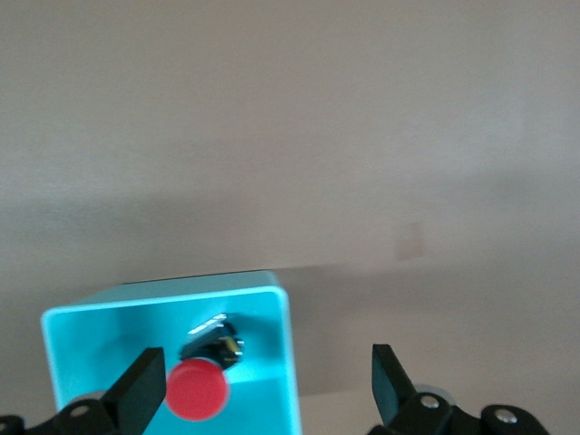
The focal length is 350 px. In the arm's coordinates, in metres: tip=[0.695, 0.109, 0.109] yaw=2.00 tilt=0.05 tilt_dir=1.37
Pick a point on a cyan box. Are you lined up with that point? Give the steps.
Cyan box: pixel (95, 335)
Spot straight below the gripper: (274, 279)
Offset right in the picture ~ -0.129 m
Offset up in the picture ~ -0.028 m
Picture right, in the arm's axes = (cos(yaw), sin(yaw)) = (cos(2.00), sin(2.00)) = (-0.416, 0.909)
Picture up, in the arm's axes = (-sin(yaw), cos(yaw)) = (-0.909, -0.416)
Move = offset right * picture right + offset up * picture up = -0.129 * (-0.416, 0.909) + (-0.028) * (-0.909, -0.416) = (0.079, -0.106) m
Goal = tip + move = (0.695, 0.109) + (0.079, -0.106) = (0.774, 0.003) m
Length of the move = sqrt(0.079**2 + (-0.106)**2) = 0.132 m
Lined up (within 0.02 m)? 0.132 >= 0.02, so no
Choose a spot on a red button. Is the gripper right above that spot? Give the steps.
Red button: pixel (198, 387)
Spot straight below the gripper: (274, 279)
Offset right in the picture ~ -0.046 m
Offset up in the picture ~ -0.043 m
Picture right, in the arm's axes = (cos(yaw), sin(yaw)) = (cos(2.00), sin(2.00)) = (-0.416, 0.909)
Picture up, in the arm's axes = (-sin(yaw), cos(yaw)) = (-0.909, -0.416)
Move = offset right * picture right + offset up * picture up = -0.046 * (-0.416, 0.909) + (-0.043) * (-0.909, -0.416) = (0.058, -0.024) m
Goal = tip + move = (0.695, 0.109) + (0.058, -0.024) = (0.753, 0.085) m
Length of the move = sqrt(0.058**2 + (-0.024)**2) = 0.063 m
Lined up (within 0.02 m)? 0.063 >= 0.02, so no
